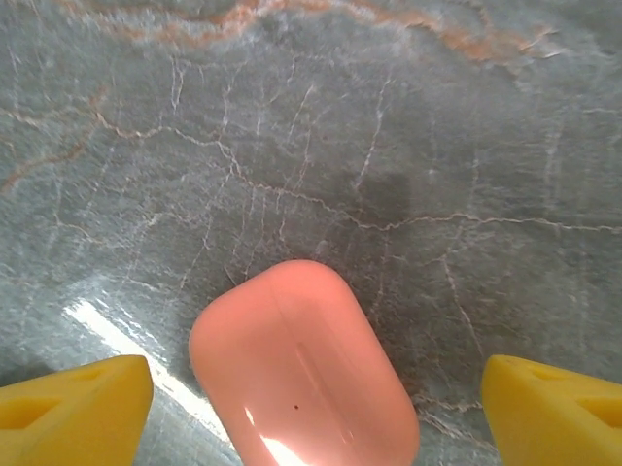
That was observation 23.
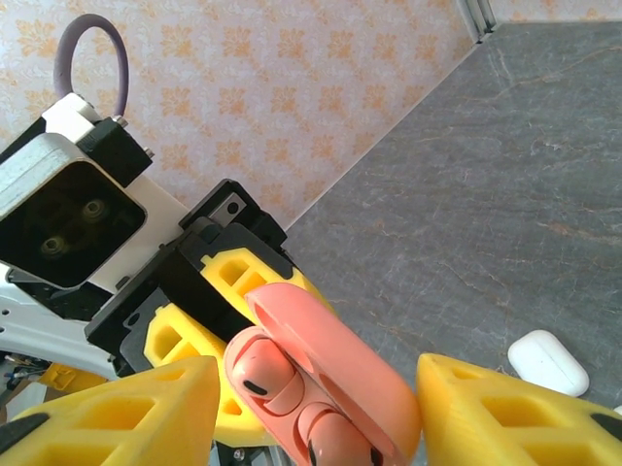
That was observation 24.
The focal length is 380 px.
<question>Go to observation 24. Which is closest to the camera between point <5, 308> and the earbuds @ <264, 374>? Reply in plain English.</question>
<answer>The earbuds @ <264, 374>, it seems.</answer>
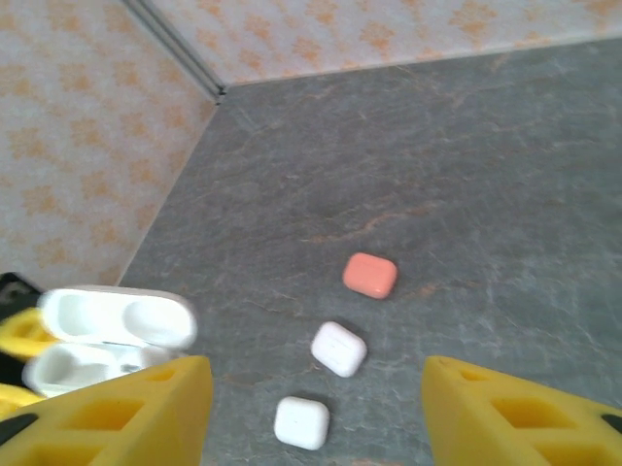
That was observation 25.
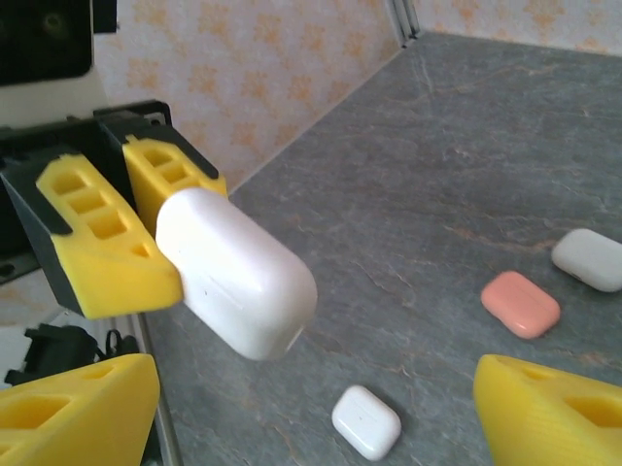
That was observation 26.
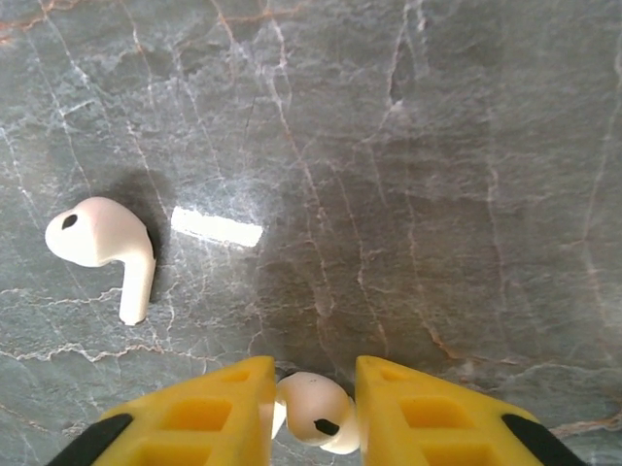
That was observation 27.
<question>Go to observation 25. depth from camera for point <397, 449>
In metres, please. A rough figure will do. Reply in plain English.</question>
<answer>Approximately 0.35 m.</answer>
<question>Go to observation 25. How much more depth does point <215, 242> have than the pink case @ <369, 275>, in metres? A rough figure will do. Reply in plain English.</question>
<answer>Just about 0.19 m.</answer>
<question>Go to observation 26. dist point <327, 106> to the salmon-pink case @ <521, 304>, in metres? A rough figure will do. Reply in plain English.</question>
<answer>They're about 0.59 m apart.</answer>
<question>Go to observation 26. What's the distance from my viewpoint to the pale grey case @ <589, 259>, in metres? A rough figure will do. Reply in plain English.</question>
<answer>I'd estimate 0.32 m.</answer>
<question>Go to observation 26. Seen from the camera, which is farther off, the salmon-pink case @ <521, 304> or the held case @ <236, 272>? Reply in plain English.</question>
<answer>That's the salmon-pink case.</answer>
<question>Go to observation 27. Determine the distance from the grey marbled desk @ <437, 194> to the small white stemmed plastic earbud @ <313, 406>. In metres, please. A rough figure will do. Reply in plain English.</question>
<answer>Looks like 0.05 m.</answer>
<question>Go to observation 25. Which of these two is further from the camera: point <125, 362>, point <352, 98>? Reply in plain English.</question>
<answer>That would be point <352, 98>.</answer>
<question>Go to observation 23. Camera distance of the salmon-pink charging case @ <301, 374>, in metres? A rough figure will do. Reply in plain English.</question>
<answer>Roughly 0.09 m from the viewpoint.</answer>
